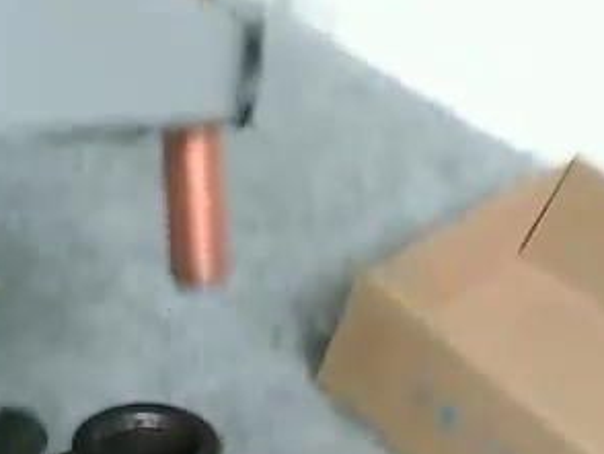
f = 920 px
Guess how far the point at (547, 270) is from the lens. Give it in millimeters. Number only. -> 415
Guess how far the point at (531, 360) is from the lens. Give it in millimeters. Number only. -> 363
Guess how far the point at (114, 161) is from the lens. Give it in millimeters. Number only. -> 398
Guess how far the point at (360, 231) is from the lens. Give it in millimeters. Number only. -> 408
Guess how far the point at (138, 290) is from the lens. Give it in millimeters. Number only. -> 333
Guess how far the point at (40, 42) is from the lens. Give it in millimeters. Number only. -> 87
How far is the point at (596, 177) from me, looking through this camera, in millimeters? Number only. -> 391
